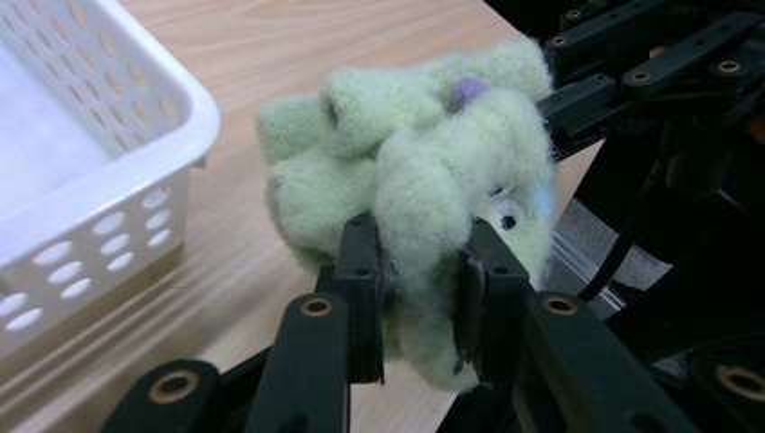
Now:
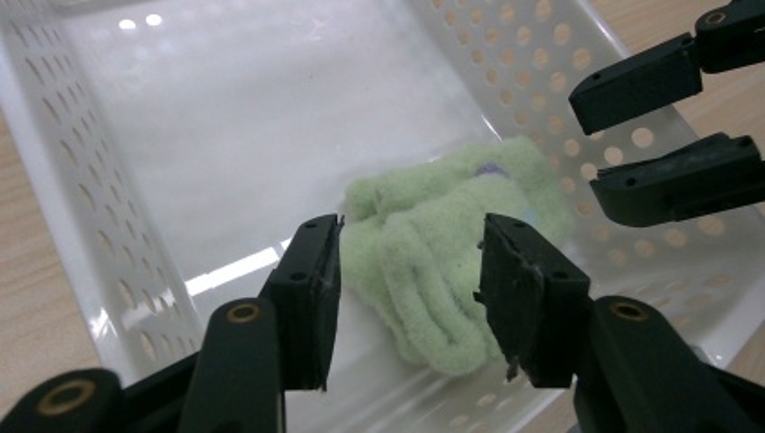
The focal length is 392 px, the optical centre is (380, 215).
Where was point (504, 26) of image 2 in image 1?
out of view
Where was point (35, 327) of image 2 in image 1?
out of view
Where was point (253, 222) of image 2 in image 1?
out of view
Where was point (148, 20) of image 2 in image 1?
out of view
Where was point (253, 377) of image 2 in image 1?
on the gripper
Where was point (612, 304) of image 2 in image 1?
on the gripper
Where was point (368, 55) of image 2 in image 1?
out of view
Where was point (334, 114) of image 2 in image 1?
out of view
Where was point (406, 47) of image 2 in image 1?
out of view
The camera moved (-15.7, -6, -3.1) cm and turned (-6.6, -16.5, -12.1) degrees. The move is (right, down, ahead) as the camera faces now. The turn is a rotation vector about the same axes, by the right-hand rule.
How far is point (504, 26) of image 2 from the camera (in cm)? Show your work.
Match in image 1: out of view, so can't triangulate
Depth ≈ 20.3 cm
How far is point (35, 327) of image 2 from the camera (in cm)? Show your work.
Match in image 1: out of view, so can't triangulate
Depth ≈ 14.9 cm
